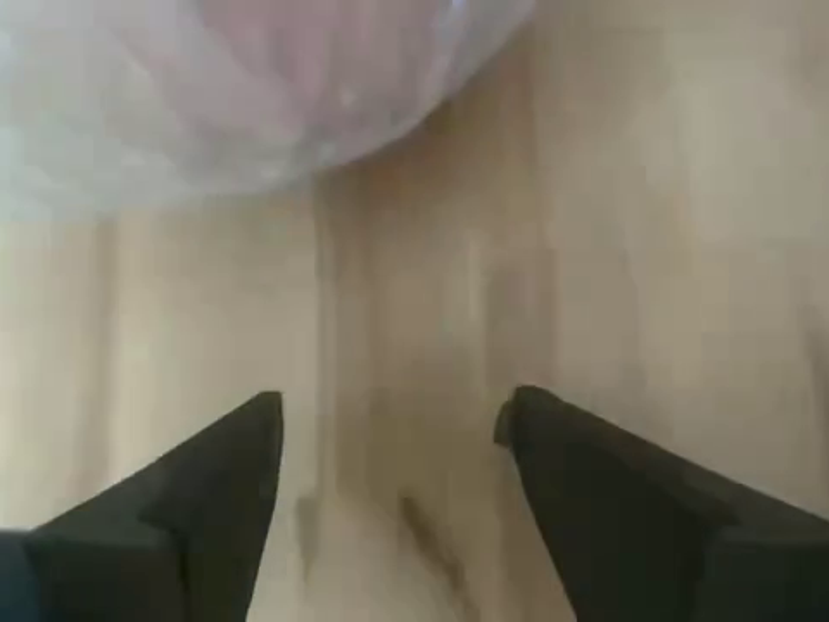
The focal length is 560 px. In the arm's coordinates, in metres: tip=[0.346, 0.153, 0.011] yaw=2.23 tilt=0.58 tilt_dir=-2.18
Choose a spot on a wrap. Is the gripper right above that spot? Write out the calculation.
Wrap: pixel (118, 87)
Spot straight below the gripper: (404, 411)
Offset right in the picture ≈ -0.075 m
Offset up in the picture ≈ 0.086 m
Picture right, in the arm's axes = (cos(yaw), sin(yaw)) = (cos(2.23), sin(2.23)) = (-0.612, 0.790)
Picture up, in the arm's axes = (-sin(yaw), cos(yaw)) = (-0.790, -0.612)
Move = offset right × picture right + offset up × picture up = -0.075 × (-0.612, 0.790) + 0.086 × (-0.790, -0.612) = (-0.022, -0.112) m
Target = tip + move = (0.346, 0.153) + (-0.022, -0.112) = (0.324, 0.041) m
Length of the move = √((-0.022)² + (-0.112)²) = 0.114 m
Lined up (within 0.02 m)? 0.114 ≥ 0.02, so no
